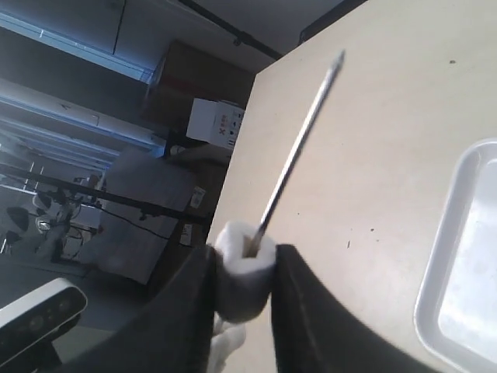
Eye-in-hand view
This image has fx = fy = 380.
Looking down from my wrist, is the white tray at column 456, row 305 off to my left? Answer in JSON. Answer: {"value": false}
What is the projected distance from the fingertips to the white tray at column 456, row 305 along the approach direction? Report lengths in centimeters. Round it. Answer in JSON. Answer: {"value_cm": 16}
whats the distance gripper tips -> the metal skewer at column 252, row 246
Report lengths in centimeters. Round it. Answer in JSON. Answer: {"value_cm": 1}
